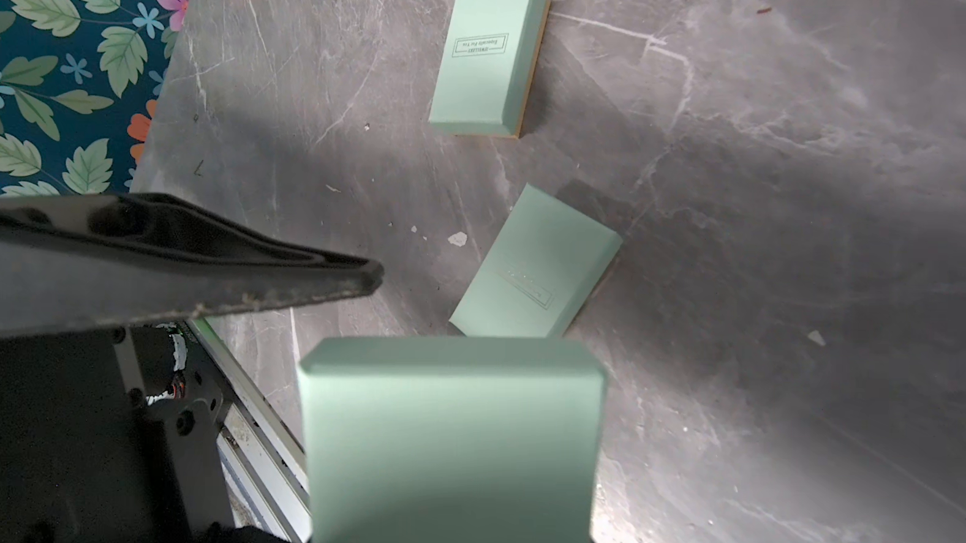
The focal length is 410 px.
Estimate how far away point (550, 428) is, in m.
0.071
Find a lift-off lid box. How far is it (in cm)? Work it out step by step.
Pixel: (452, 455)
Opposite edges: (310, 509), (592, 509)
Size in the image = 592 − 310 = 282 px
True size ≈ 5.0 cm
Depth = focal length × true size ÷ size in the image = 410 × 5.0 ÷ 282 = 7.3 cm
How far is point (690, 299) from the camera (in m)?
0.190
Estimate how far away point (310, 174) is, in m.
0.342
